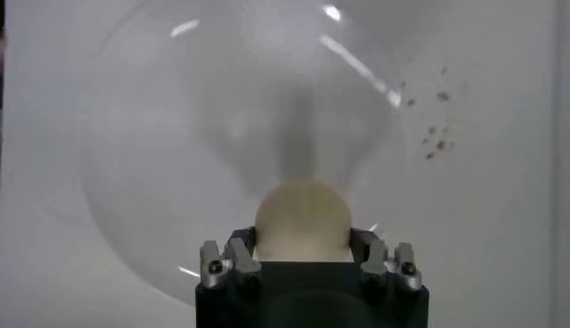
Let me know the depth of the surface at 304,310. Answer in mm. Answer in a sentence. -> Looking through the camera, the surface at 304,310 is about 124 mm away.
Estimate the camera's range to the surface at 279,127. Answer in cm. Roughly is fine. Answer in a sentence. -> Looking through the camera, the surface at 279,127 is about 30 cm away.
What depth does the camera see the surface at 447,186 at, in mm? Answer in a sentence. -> The surface at 447,186 has a depth from the camera of 329 mm.
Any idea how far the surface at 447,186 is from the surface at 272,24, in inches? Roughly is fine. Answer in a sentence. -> distance from the surface at 447,186 to the surface at 272,24 is roughly 10 in
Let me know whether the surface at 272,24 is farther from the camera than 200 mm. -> yes
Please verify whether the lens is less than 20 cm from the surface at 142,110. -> no
